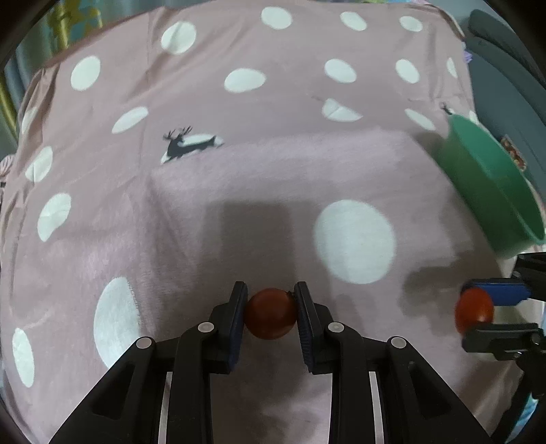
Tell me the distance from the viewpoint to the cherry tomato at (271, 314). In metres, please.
0.100

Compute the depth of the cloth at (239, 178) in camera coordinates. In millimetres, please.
158

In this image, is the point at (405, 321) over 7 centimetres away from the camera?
Yes

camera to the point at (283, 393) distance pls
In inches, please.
4.0

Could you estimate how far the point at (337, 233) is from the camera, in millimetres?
155

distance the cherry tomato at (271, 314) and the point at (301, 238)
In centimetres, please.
6.8

